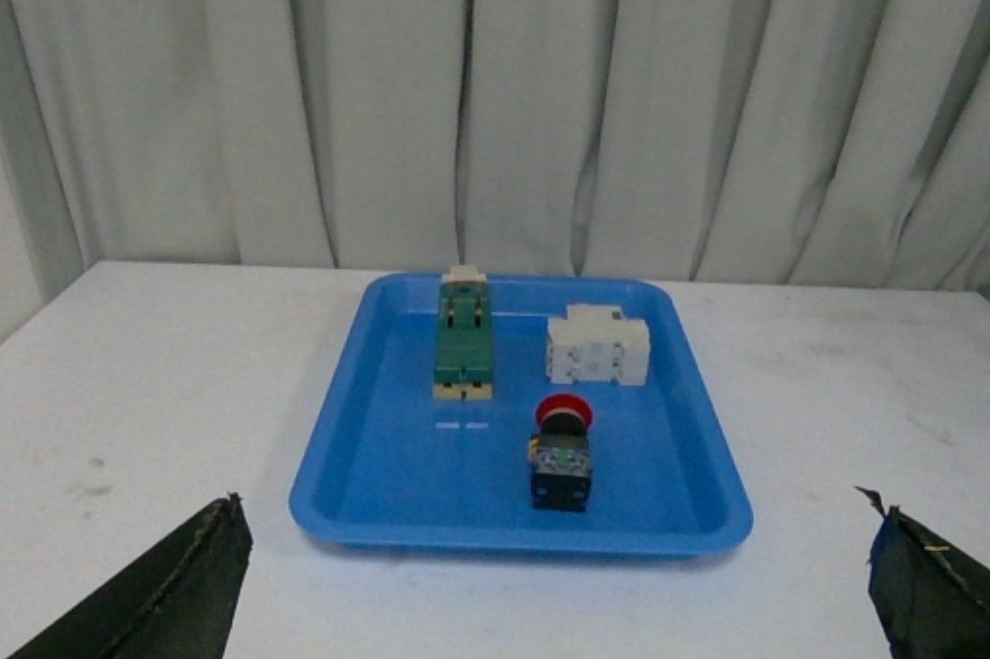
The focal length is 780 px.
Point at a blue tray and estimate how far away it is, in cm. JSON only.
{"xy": [405, 468], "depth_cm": 50.5}
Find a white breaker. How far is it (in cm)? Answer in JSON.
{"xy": [593, 345], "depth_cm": 57.6}
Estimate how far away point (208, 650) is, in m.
0.089
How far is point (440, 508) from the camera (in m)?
0.472
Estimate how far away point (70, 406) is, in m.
0.559
